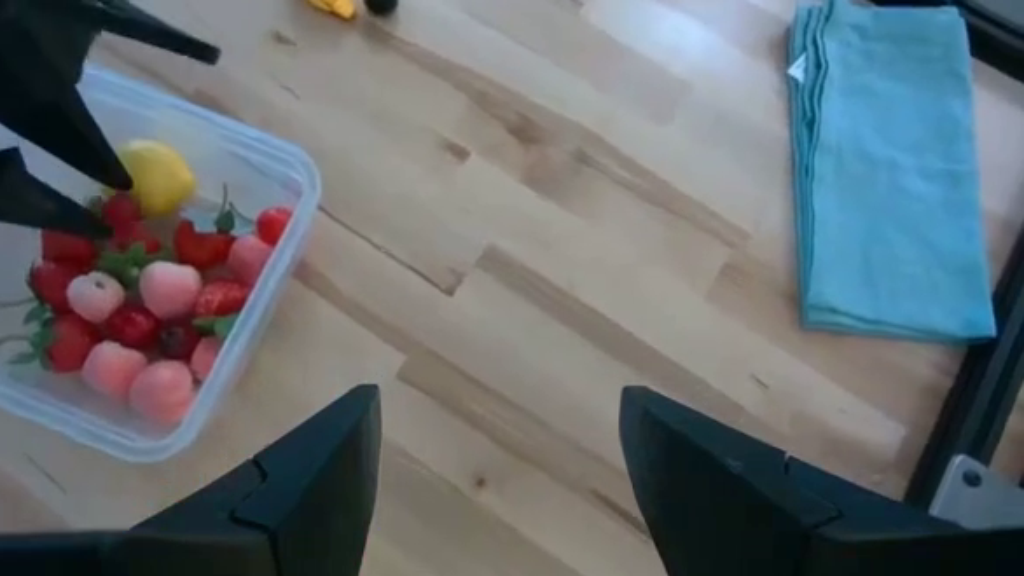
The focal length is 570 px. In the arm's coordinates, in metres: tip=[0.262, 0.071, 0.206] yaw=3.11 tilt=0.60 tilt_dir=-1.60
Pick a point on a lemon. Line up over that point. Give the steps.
Lemon: pixel (159, 171)
Spot straight below the gripper: (482, 435)
Gap right in the picture ≈ -0.181 m
Gap up in the picture ≈ 0.140 m
Picture right, in the arm's axes = (cos(yaw), sin(yaw)) = (cos(3.11), sin(3.11)) = (-1.000, 0.032)
Picture up, in the arm's axes = (-sin(yaw), cos(yaw)) = (-0.032, -1.000)
Move = gap right × picture right + gap up × picture up = -0.181 × (-1.000, 0.032) + 0.140 × (-0.032, -1.000) = (0.177, -0.146) m
Target = tip + move = (0.262, 0.071) + (0.177, -0.146) = (0.439, -0.075) m
Distance to move = √(0.177² + (-0.146)²) = 0.229 m
Lined up before the move (within 0.02 m)? 0.229 ≥ 0.02, so no
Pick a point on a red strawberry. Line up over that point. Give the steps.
Red strawberry: pixel (133, 323)
Spot straight below the gripper: (482, 435)
Gap right in the picture ≈ -0.188 m
Gap up in the picture ≈ 0.056 m
Picture right, in the arm's axes = (cos(yaw), sin(yaw)) = (cos(3.11), sin(3.11)) = (-1.000, 0.032)
Picture up, in the arm's axes = (-sin(yaw), cos(yaw)) = (-0.032, -1.000)
Move = gap right × picture right + gap up × picture up = -0.188 × (-1.000, 0.032) + 0.056 × (-0.032, -1.000) = (0.186, -0.062) m
Target = tip + move = (0.262, 0.071) + (0.186, -0.062) = (0.448, 0.009) m
Distance to move = √(0.186² + (-0.062)²) = 0.196 m
Lined up before the move (within 0.02 m)? 0.196 ≥ 0.02, so no
